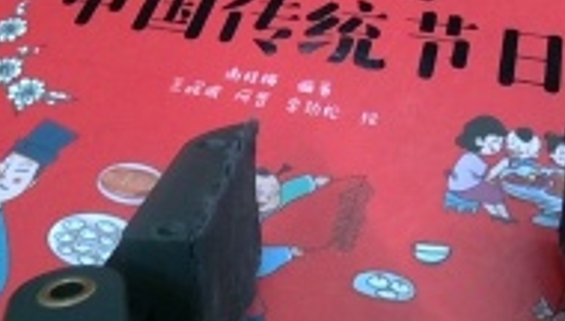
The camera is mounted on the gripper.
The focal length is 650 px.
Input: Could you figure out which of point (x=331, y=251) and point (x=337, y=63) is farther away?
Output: Point (x=337, y=63)
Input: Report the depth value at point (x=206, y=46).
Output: ~13.7 cm
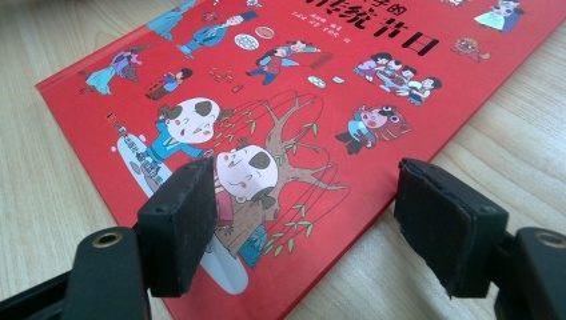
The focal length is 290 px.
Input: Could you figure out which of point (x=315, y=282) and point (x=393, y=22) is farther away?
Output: Point (x=393, y=22)
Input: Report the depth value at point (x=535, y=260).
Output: ~5.0 cm
